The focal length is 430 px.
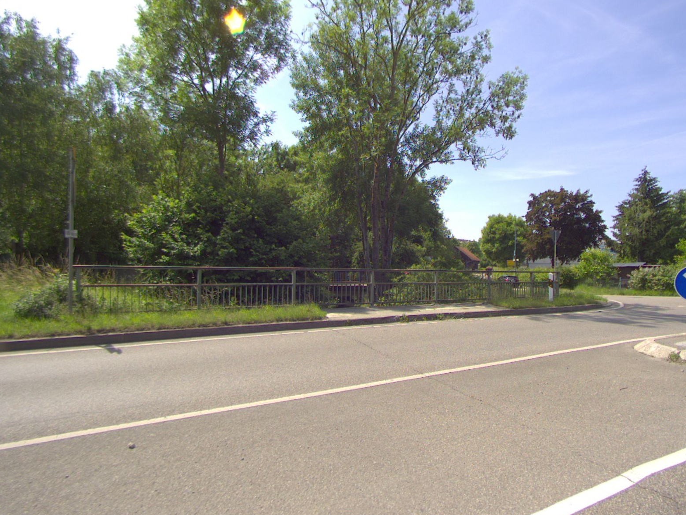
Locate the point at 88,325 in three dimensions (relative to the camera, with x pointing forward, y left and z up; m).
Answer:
(7.26, 4.25, -1.09)

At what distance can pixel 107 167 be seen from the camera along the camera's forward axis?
61.2ft

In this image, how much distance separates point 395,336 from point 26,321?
625cm

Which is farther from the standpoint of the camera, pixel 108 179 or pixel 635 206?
pixel 635 206

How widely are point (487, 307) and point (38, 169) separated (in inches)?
665

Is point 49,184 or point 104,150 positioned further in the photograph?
point 104,150

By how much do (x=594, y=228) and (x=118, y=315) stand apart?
6286 cm

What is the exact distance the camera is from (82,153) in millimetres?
19481

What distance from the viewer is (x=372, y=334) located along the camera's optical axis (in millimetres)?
8057

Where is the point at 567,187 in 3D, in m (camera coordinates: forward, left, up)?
(57.58, -30.09, 8.92)

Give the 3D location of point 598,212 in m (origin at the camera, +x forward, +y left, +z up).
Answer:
(57.18, -33.93, 5.76)

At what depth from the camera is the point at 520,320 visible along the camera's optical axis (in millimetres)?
10420

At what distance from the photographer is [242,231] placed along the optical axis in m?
12.6

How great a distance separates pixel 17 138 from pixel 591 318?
20.4m

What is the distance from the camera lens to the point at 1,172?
47.9 ft

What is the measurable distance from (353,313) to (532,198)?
191ft

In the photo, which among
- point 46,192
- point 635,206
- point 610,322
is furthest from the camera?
point 635,206

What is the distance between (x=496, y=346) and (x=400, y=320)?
121 inches

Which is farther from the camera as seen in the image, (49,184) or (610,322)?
(49,184)

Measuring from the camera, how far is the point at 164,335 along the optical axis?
7.64 metres

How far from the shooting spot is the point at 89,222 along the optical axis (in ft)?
66.9

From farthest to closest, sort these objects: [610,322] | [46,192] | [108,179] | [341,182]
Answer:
[341,182]
[108,179]
[46,192]
[610,322]

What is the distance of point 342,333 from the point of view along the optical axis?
8.29 metres
